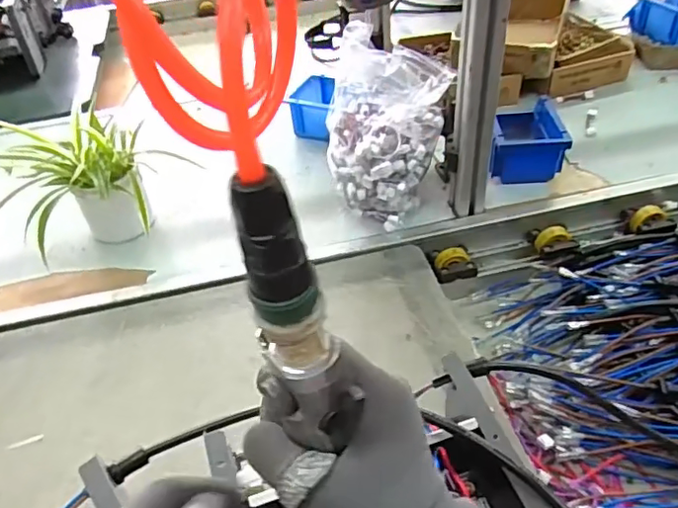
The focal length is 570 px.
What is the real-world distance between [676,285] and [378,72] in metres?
0.465

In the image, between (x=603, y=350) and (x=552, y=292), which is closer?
(x=603, y=350)

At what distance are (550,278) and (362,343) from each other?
0.298 m

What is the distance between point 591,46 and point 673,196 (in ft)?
1.233

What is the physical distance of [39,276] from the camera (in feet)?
2.523

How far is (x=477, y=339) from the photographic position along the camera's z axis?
73.0 centimetres

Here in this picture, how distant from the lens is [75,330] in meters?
0.695

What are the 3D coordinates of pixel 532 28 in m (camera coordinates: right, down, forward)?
(0.360, -0.420, 1.064)

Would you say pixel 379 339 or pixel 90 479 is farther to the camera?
pixel 379 339

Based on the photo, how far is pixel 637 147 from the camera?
2.919ft

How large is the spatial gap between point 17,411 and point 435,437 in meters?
0.480

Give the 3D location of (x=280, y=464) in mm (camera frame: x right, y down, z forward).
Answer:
(-27, 98, 267)

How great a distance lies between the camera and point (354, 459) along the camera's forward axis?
270 millimetres

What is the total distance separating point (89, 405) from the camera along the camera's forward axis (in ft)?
2.074

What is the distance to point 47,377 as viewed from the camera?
0.656 m

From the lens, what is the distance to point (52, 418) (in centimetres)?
62.4

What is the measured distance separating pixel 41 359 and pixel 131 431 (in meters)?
0.154

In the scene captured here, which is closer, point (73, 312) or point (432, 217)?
point (73, 312)

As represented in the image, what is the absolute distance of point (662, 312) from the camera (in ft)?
2.202

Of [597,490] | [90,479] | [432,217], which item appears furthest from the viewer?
[432,217]

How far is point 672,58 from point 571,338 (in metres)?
0.661

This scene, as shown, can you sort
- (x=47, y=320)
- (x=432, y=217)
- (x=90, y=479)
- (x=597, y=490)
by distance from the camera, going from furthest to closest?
(x=432, y=217)
(x=47, y=320)
(x=597, y=490)
(x=90, y=479)

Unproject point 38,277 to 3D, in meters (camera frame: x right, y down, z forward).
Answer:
(-0.405, 0.031, 0.770)
